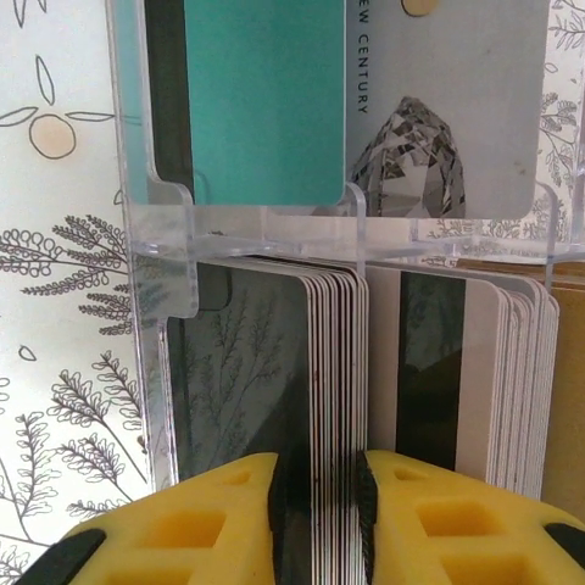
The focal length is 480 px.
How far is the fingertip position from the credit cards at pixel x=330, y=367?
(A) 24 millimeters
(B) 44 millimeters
A
